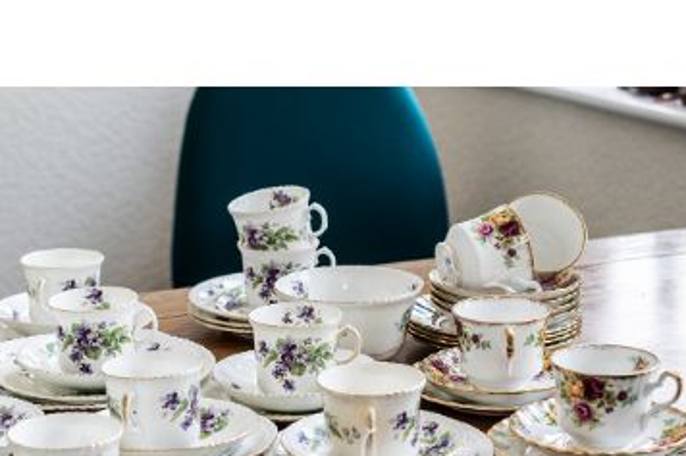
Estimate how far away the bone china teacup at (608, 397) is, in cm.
150.6
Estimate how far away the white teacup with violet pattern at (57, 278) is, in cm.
180.2
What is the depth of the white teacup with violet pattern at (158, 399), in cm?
149.6
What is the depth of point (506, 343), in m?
1.628
